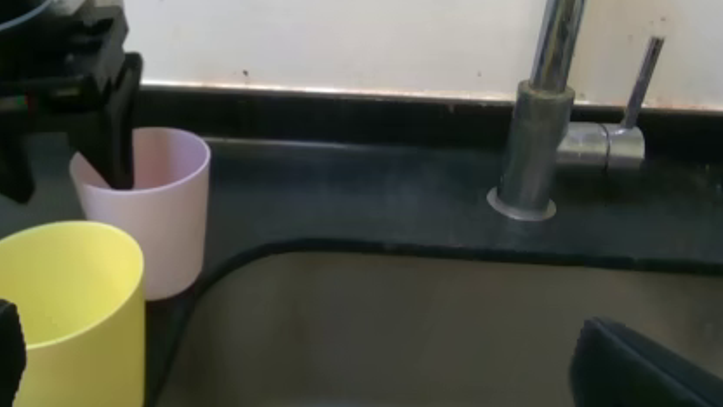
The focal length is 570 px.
Question: Drawing a vertical divider line midway between the metal tap at 567,18 and the pale pink plastic cup at 153,226, which side of it is the metal tap at 567,18 on, right or left?
Answer: right

Question: If the robot visits the pale pink plastic cup at 153,226 first and then the metal tap at 567,18, which way does it travel between them, right or left?
Answer: right

